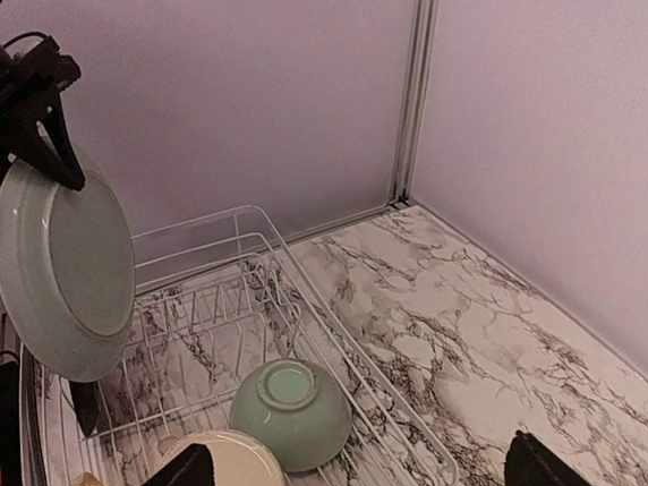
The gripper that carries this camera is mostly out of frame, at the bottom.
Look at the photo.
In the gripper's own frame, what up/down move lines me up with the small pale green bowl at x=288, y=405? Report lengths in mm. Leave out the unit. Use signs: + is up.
-149
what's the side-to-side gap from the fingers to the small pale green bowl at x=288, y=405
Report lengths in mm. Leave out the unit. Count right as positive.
-54
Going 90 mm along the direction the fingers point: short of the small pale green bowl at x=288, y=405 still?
Yes
